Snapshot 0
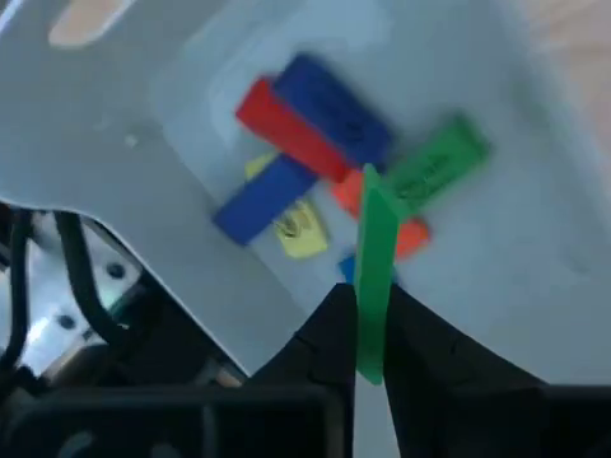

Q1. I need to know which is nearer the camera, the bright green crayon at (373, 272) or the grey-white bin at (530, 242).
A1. bright green crayon

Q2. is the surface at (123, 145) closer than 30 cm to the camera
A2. Yes

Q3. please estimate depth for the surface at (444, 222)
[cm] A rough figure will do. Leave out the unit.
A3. 18

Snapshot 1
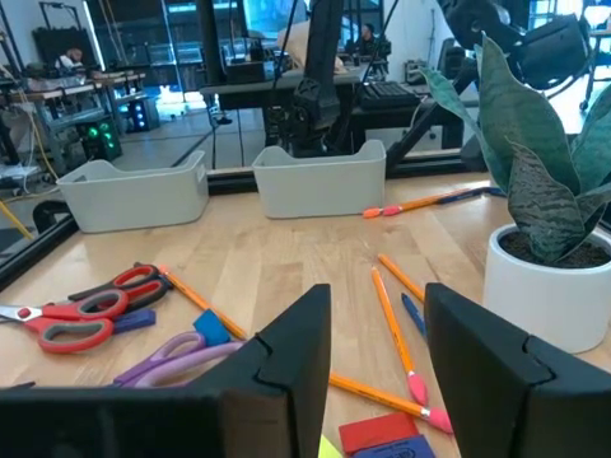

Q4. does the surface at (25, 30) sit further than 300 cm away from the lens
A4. Yes

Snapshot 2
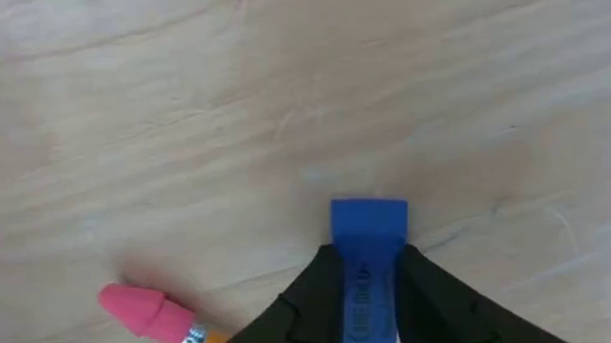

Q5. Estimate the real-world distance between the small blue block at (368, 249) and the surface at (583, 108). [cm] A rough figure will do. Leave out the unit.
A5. 6

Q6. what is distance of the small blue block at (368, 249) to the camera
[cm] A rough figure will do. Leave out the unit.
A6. 10

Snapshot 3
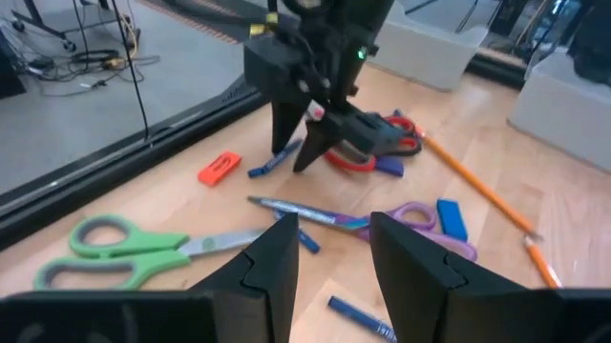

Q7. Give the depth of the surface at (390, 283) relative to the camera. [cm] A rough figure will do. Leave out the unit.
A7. 9

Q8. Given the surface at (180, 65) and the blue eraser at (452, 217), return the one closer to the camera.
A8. blue eraser at (452, 217)

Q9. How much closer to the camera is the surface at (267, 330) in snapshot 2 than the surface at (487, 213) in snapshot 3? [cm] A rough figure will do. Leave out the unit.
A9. 26

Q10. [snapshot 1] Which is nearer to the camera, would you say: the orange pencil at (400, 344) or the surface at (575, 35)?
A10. orange pencil at (400, 344)

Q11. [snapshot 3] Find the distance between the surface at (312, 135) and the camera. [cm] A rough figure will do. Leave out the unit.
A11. 30

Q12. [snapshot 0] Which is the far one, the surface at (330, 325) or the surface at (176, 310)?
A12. surface at (176, 310)

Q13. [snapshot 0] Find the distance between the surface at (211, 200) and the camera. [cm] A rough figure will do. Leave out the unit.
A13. 20

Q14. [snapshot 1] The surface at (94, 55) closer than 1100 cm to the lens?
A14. Yes

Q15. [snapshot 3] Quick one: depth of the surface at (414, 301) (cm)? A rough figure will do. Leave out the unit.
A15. 7

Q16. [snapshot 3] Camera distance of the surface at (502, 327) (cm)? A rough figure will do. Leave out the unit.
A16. 4

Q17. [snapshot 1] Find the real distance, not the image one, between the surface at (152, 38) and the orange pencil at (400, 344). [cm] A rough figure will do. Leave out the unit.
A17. 523

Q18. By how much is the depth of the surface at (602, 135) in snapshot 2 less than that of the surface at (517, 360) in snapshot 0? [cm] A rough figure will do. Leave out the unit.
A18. 11

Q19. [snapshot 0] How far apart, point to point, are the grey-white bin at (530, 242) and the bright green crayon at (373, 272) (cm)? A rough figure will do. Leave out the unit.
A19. 13

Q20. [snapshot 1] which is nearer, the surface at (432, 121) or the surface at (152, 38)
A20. surface at (432, 121)

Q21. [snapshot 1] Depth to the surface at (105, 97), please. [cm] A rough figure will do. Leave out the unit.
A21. 479

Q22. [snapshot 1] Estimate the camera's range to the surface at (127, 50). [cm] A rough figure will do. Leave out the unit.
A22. 475

